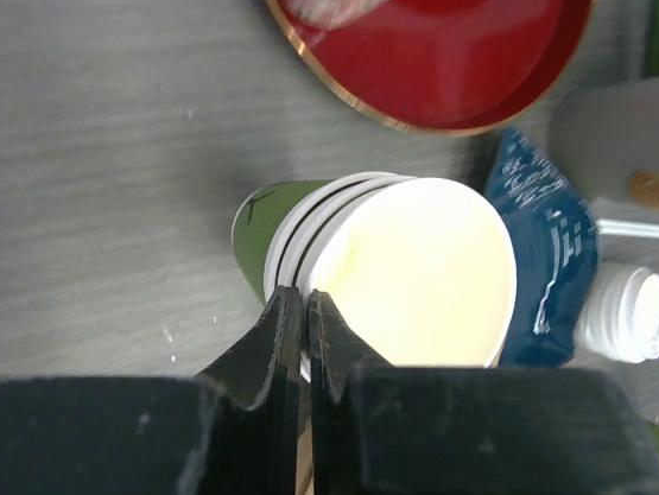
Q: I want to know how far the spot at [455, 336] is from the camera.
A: 189 millimeters
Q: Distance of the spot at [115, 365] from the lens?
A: 295 millimeters
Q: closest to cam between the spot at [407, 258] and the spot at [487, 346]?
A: the spot at [487, 346]
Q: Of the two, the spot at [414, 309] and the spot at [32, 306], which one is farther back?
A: the spot at [32, 306]
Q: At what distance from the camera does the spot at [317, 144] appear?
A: 329 millimeters
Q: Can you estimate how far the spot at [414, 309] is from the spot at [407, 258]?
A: 23 millimeters
